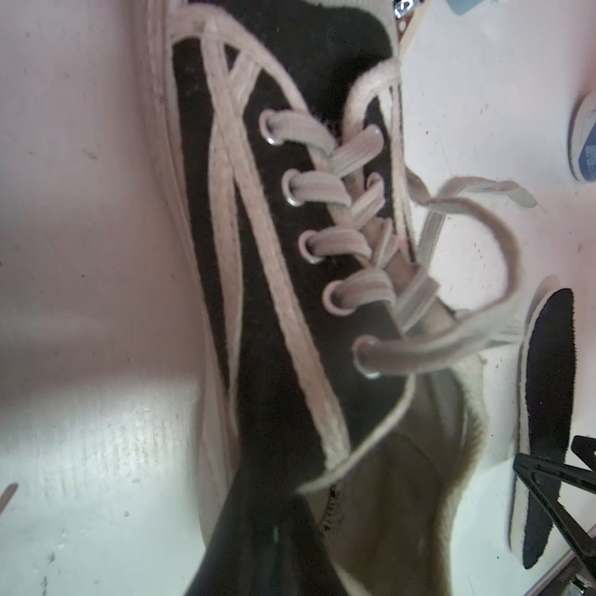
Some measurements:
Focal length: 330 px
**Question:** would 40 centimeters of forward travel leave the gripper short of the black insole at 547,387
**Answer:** no

